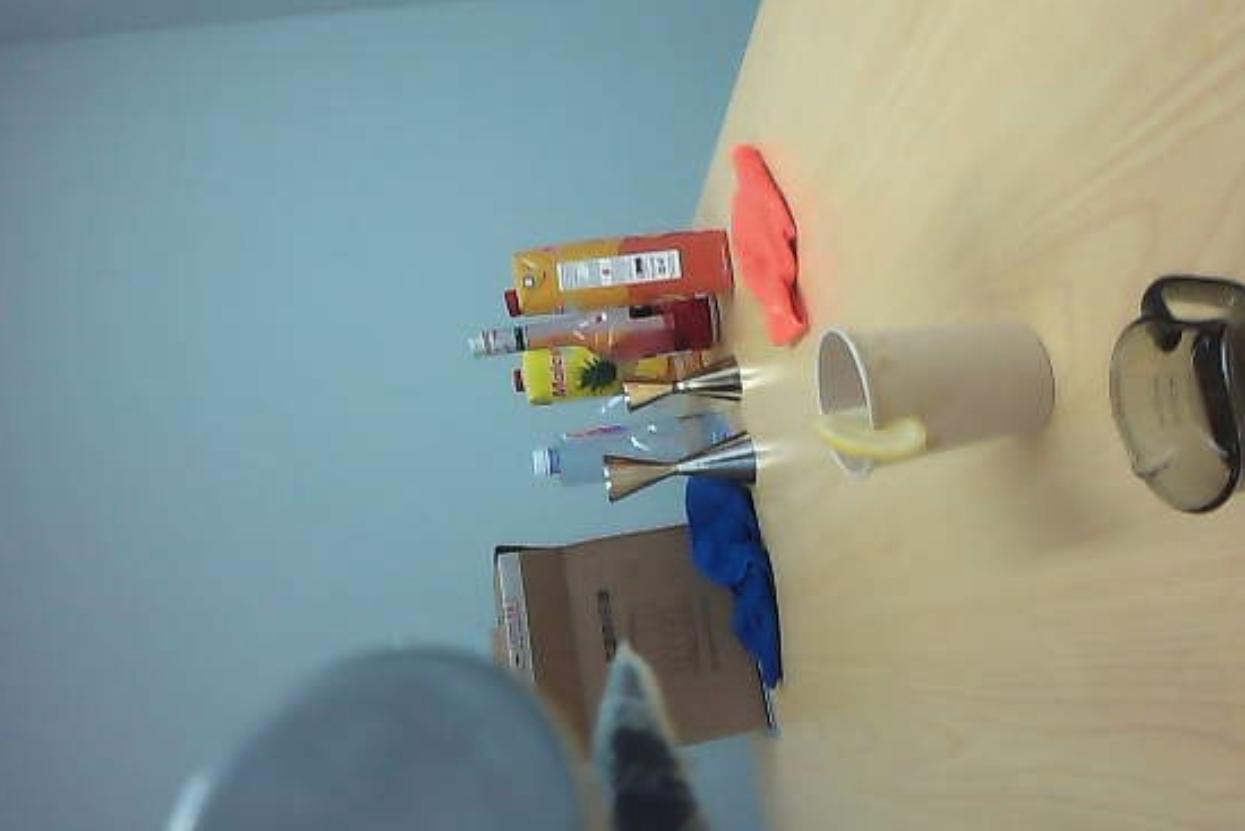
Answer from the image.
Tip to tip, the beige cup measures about 0.11 m.
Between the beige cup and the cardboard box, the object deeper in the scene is the cardboard box.
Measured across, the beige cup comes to 0.06 m.
